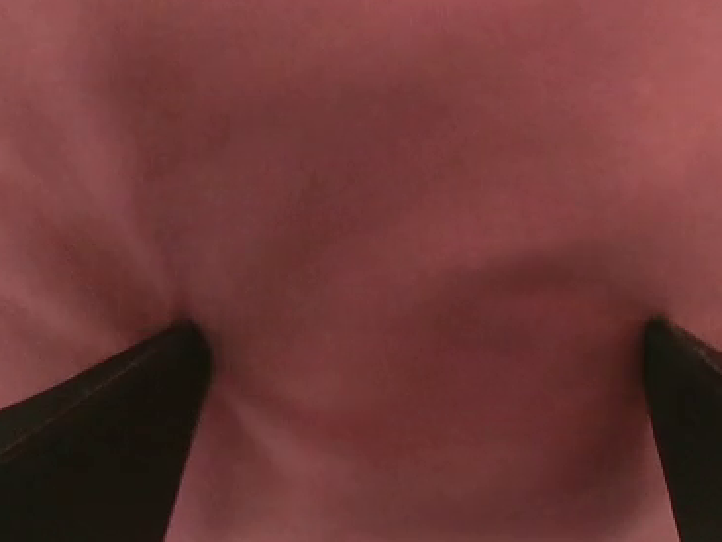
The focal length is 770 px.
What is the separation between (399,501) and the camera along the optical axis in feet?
0.523

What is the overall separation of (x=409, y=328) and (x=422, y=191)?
1.05 inches

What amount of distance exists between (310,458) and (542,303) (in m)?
0.055

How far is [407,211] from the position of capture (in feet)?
0.434

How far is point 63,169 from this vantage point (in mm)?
131

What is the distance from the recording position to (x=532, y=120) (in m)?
0.127

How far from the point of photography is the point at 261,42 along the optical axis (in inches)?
4.81

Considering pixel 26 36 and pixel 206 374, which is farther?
pixel 206 374

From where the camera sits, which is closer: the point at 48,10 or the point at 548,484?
the point at 48,10

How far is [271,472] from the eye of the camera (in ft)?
0.513

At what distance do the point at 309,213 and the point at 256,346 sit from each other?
0.028 m

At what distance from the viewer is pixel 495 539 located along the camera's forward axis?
16.4cm

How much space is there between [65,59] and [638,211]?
3.89 inches

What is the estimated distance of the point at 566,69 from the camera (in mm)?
123

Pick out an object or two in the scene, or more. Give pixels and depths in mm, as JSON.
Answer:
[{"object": "shirt", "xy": [450, 30], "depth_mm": 121}]

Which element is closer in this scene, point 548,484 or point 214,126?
point 214,126

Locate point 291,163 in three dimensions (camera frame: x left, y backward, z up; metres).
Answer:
(0.011, -0.130, 0.018)

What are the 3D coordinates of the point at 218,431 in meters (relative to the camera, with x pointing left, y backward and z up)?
(0.026, -0.153, -0.030)
